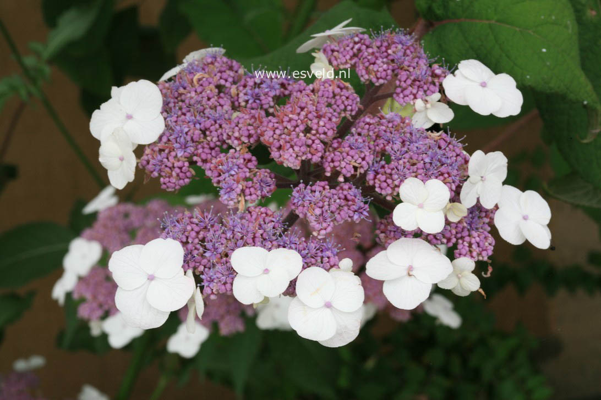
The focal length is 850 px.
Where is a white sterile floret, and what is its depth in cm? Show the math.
Location: (149, 282)
Endpoints: (142, 328), (158, 238)
Span in the image = sqrt((158 - 142)**2 + (328 - 238)**2) = 91 px
Physical span ~ 3.2 cm
Depth = focal length * physical span / span in the image = 850 * 3.2 / 91 = 29.9 cm
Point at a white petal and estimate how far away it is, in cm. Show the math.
Location: (138, 308)
Endpoints: (116, 291), (160, 325)
Span in the image = sqrt((160 - 116)**2 + (325 - 291)**2) = 56 px
Physical span ~ 1.9 cm
Depth = focal length * physical span / span in the image = 850 * 1.9 / 56 = 28.8 cm
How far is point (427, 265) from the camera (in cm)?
29.8
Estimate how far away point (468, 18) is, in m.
0.353
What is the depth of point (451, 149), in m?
0.310
